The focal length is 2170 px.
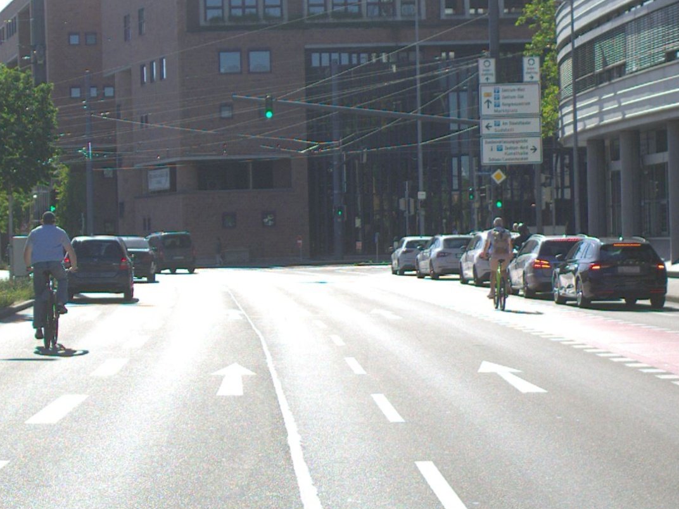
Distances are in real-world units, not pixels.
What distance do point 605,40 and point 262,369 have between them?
157ft

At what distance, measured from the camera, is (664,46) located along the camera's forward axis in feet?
199

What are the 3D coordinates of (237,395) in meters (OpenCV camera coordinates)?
(-0.94, 1.30, 20.01)

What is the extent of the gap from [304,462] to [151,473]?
119 centimetres

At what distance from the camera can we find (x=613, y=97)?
259ft

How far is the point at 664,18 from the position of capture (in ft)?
199

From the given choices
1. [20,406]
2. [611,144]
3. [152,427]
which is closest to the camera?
[152,427]

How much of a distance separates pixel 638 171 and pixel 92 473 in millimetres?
58016

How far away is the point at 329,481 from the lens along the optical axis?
13490 mm

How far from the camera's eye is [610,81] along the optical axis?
227ft

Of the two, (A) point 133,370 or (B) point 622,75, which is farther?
(B) point 622,75

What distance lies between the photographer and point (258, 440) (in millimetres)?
16035

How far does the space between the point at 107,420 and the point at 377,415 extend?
2.26 metres

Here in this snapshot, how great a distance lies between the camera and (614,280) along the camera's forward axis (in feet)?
144

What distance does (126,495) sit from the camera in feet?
41.5

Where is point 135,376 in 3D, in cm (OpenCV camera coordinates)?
(-213, 126, 2259)

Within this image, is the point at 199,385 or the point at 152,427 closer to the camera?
the point at 152,427

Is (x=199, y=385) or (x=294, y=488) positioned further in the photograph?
(x=199, y=385)

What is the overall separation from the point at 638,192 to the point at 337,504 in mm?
59284

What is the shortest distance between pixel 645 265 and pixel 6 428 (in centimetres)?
2798

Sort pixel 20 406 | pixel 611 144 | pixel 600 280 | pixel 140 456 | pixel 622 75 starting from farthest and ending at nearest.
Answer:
pixel 611 144
pixel 622 75
pixel 600 280
pixel 20 406
pixel 140 456

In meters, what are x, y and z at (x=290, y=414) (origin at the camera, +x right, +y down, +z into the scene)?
(-0.42, 1.34, 18.31)

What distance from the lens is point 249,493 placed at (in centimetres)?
1292
